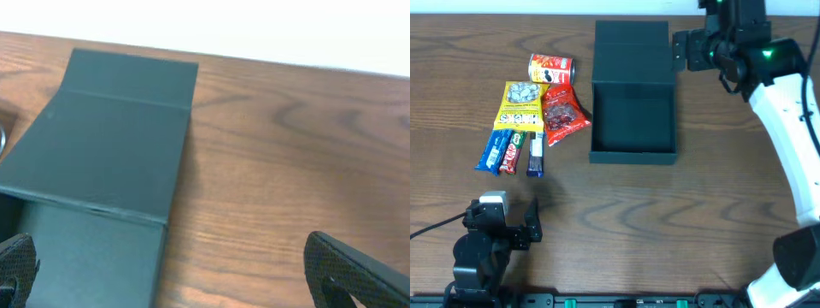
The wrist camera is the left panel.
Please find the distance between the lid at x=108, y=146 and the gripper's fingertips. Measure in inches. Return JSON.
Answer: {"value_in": 10.2}
